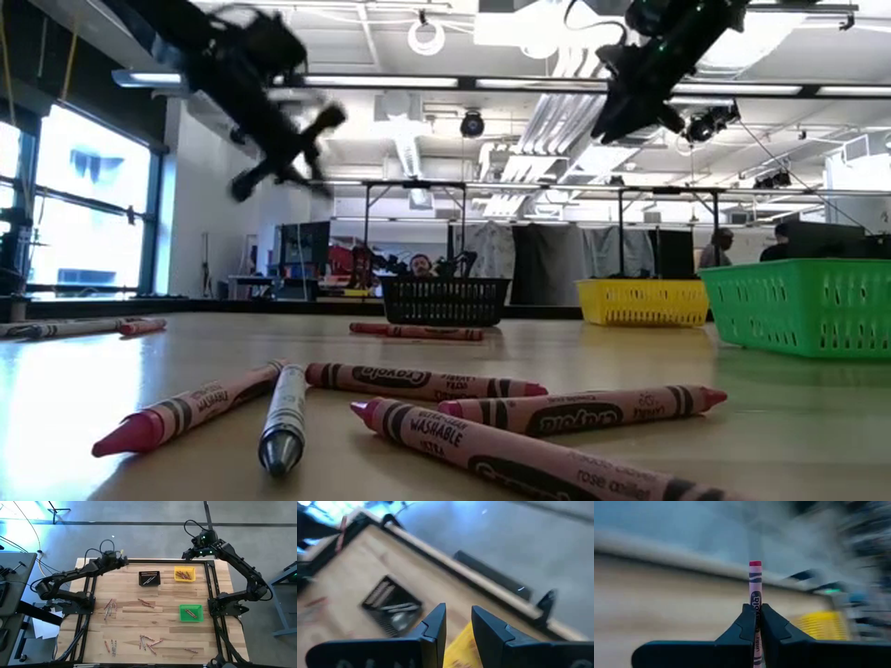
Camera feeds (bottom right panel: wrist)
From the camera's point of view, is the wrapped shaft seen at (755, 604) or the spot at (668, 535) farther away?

The spot at (668, 535).

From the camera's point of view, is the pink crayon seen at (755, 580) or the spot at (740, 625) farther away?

The pink crayon seen at (755, 580).

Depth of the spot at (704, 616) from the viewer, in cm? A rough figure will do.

26 centimeters.

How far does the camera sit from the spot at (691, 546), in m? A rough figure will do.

1.19 meters.

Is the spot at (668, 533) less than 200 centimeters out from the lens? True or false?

True.

